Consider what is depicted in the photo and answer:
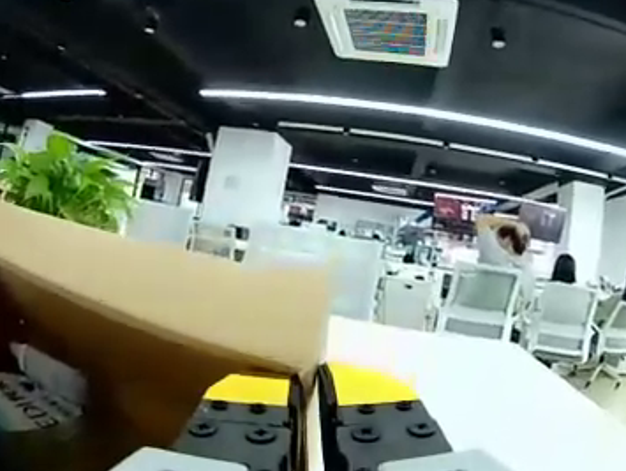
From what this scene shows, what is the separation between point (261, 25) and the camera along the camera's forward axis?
2.71 m

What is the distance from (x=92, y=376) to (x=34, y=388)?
0.06 metres

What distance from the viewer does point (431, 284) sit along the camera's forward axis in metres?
2.76

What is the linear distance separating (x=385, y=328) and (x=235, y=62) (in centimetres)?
323.1

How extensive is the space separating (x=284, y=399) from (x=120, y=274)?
3.09 inches

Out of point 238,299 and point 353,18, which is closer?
point 238,299

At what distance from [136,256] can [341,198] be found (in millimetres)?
4410

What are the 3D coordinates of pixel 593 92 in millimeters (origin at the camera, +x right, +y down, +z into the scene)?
(2674, -1243, 2558)

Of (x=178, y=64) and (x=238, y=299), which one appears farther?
(x=178, y=64)

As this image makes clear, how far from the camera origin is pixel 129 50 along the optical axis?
3230 millimetres

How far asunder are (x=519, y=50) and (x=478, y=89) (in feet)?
2.42

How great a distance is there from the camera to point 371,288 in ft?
3.83

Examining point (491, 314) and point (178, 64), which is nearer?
point (491, 314)

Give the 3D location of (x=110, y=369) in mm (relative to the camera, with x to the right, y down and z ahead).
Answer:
(-147, 103, 232)

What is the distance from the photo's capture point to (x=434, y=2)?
1.92 m

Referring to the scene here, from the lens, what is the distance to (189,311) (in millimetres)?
110

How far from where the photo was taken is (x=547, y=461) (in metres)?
0.33

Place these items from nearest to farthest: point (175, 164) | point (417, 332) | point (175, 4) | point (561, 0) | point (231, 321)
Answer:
point (231, 321)
point (417, 332)
point (561, 0)
point (175, 4)
point (175, 164)

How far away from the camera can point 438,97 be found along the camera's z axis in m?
3.44

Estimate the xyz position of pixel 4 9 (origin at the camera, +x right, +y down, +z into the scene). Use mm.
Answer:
(-3214, -2245, 2273)

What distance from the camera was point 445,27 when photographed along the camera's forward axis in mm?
2139

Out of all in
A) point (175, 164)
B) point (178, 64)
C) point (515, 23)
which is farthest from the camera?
point (175, 164)

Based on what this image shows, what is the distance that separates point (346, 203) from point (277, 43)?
2135 millimetres
